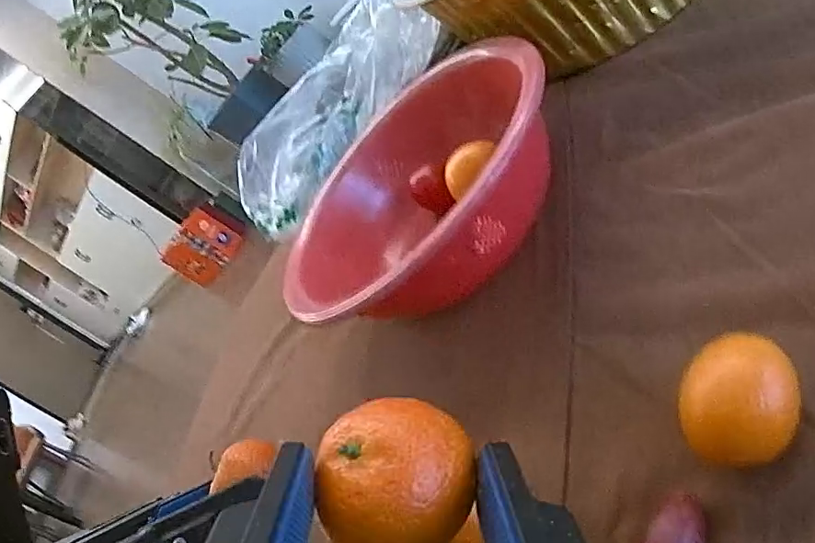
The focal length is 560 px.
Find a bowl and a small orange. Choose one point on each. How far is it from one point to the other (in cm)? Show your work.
Bowl: pixel (368, 252), depth ≈ 36.2 cm
Small orange: pixel (740, 384), depth ≈ 12.2 cm
Difference in the image plane ≈ 11.8 cm
Depth difference = 36.2 - 12.2 = 24.0 cm
Distance = sqrt(difference in the image plane^2 + depth difference^2) = sqrt(11.8^2 + 24.0^2) = 26.7 cm
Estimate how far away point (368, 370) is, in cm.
32.6
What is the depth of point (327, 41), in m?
2.323
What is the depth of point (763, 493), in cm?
12.5
